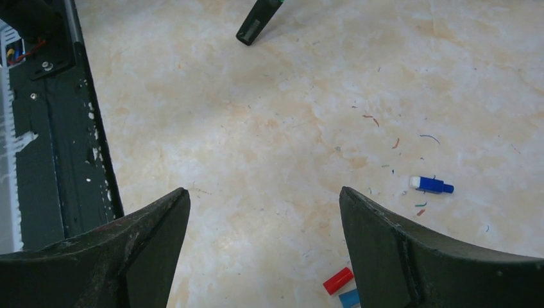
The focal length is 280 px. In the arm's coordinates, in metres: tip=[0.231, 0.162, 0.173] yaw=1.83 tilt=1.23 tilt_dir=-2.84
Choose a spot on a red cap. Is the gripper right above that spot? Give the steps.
Red cap: pixel (337, 282)
Spot straight below the gripper: (283, 227)
Gap right in the image ≈ 0.052 m
Gap up in the image ≈ -0.053 m
Image right, in the arm's axes = (cos(yaw), sin(yaw)) = (cos(1.83), sin(1.83)) = (-0.256, 0.967)
Image up, in the arm's axes = (-sin(yaw), cos(yaw)) = (-0.967, -0.256)
Move = gap right * image right + gap up * image up = 0.052 * (-0.256, 0.967) + (-0.053) * (-0.967, -0.256) = (0.038, 0.064) m
New position = tip + move = (0.231, 0.162) + (0.038, 0.064) = (0.269, 0.226) m
Distance to move = sqrt(0.038^2 + 0.064^2) = 0.074 m
Lined up (within 0.02 m)? 0.074 >= 0.02, so no
